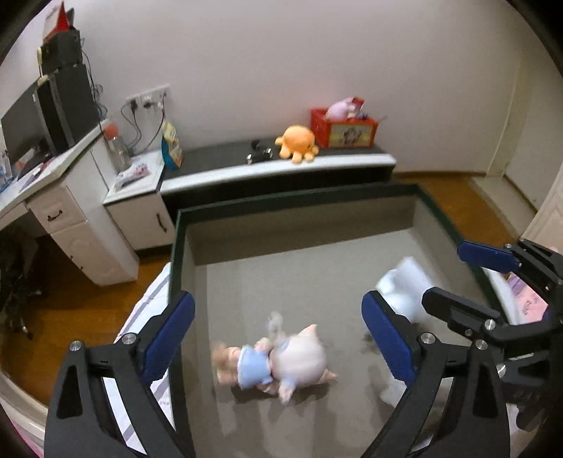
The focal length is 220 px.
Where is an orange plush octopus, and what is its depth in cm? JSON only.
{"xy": [299, 144], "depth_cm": 90.7}
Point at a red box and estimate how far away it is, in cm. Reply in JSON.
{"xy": [343, 128], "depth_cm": 97.1}
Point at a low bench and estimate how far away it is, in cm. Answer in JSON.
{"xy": [282, 169], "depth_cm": 89.9}
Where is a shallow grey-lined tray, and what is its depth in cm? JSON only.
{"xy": [246, 207], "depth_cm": 20.3}
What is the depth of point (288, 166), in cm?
91.6
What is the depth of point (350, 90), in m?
1.008
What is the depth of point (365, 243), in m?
0.233
